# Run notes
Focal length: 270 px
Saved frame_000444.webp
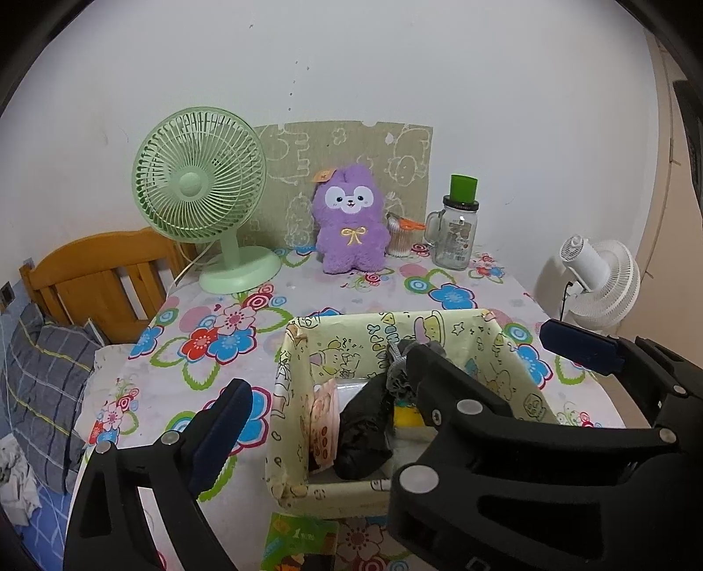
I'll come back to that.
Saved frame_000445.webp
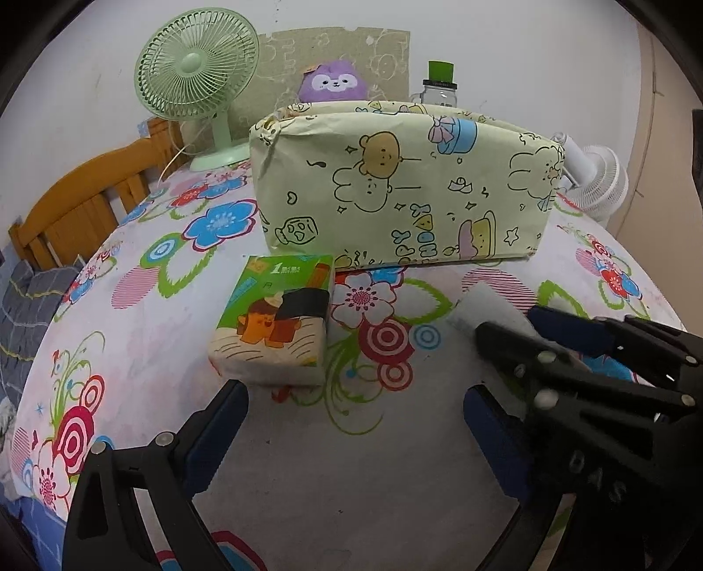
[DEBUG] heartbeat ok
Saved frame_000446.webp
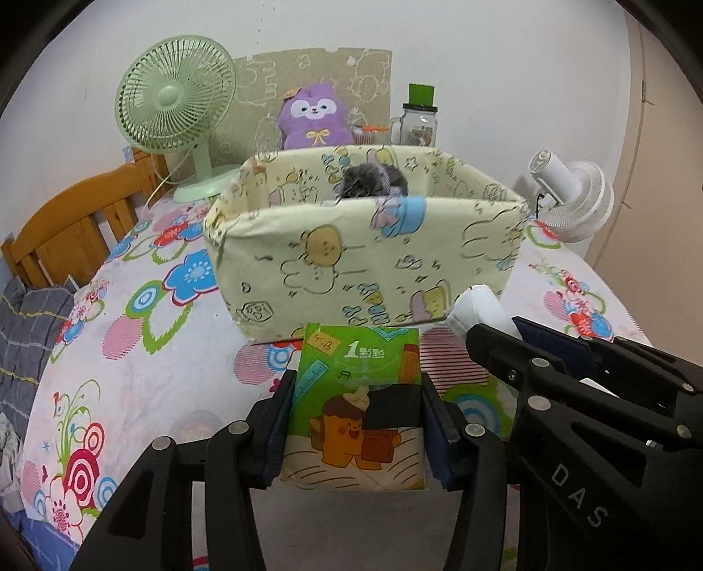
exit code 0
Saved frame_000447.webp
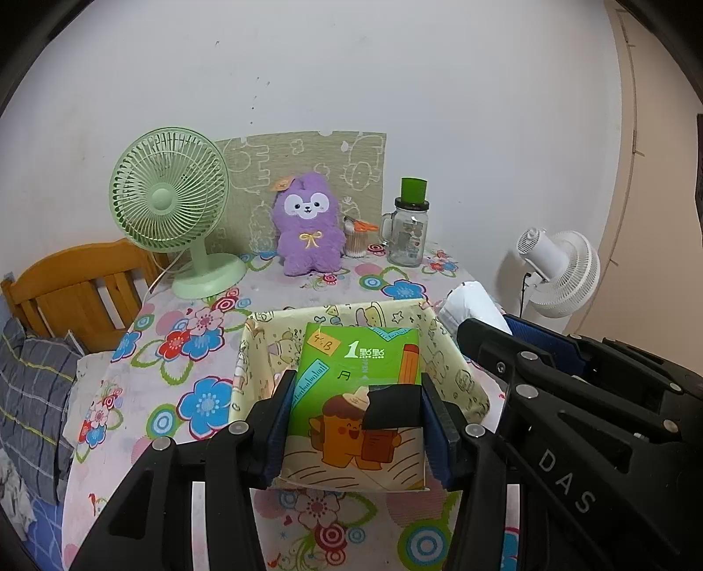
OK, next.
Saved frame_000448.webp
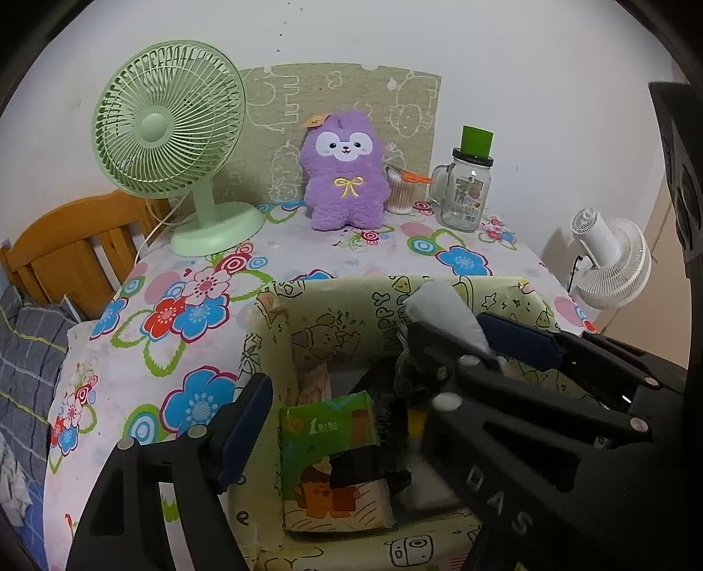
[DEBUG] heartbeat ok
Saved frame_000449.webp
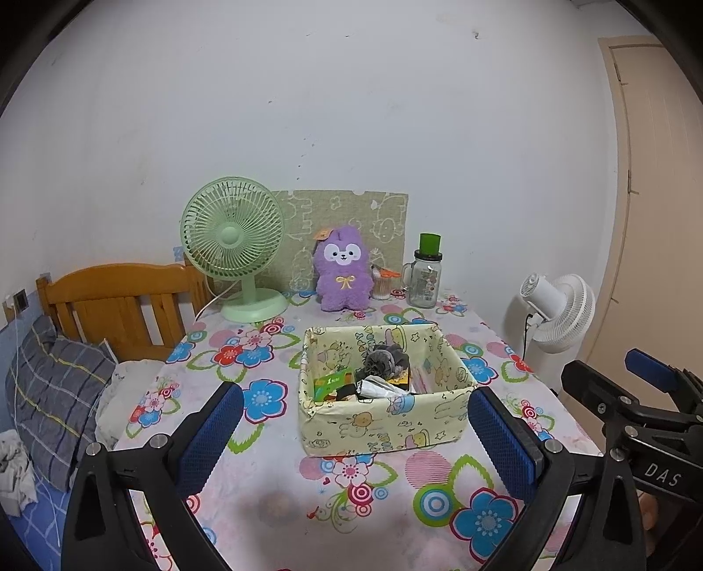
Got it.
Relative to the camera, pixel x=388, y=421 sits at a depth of 26 cm.
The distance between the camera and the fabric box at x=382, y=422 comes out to 26 cm.
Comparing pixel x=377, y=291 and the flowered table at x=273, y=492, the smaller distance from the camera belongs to the flowered table at x=273, y=492.
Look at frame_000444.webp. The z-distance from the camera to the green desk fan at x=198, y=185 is 30 cm.
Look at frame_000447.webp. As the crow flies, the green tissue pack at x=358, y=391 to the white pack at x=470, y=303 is 7 cm.
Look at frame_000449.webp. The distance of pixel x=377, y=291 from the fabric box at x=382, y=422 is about 49 cm.
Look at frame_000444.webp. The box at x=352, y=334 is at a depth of 24 cm.
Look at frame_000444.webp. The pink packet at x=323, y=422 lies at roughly 22 cm from the camera.
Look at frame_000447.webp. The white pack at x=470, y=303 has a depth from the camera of 13 cm.
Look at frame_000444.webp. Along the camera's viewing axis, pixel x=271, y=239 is 60 cm out.
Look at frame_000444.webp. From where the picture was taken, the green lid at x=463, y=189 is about 44 cm away.
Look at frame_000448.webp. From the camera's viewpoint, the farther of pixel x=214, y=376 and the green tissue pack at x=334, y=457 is pixel x=214, y=376.
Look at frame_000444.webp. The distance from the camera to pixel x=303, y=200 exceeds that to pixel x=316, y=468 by 35 cm.
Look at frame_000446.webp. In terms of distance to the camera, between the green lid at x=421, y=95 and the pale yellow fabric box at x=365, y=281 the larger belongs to the green lid.
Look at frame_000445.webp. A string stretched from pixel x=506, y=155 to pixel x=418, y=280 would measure 10 cm.
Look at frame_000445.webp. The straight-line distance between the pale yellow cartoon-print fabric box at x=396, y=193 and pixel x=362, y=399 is 10 cm.
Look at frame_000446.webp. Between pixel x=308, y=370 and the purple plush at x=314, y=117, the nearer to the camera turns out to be pixel x=308, y=370.
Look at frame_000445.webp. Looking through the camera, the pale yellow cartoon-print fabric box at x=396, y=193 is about 13 cm away.
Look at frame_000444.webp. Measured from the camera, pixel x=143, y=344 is 33 cm away.
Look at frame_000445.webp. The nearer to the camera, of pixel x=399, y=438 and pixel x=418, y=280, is pixel x=399, y=438.
